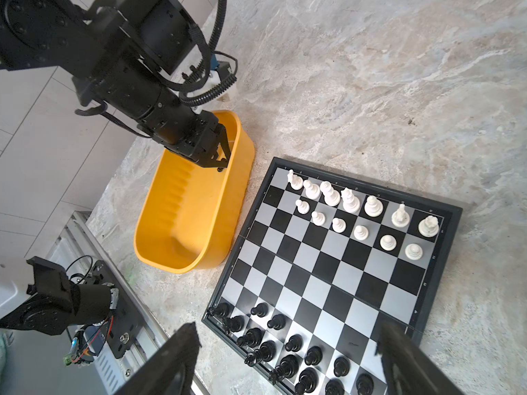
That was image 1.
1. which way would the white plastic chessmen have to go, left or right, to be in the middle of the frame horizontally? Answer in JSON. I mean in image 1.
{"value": "left"}
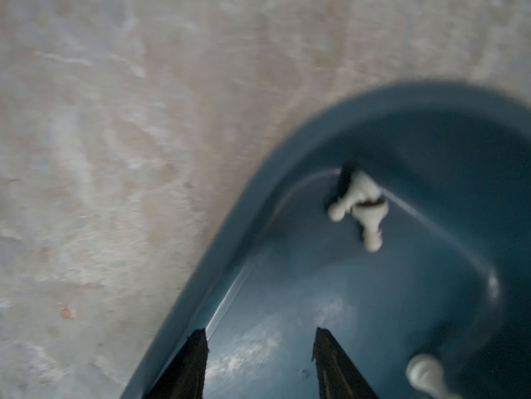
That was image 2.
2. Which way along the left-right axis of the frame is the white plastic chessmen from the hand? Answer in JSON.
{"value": "right"}
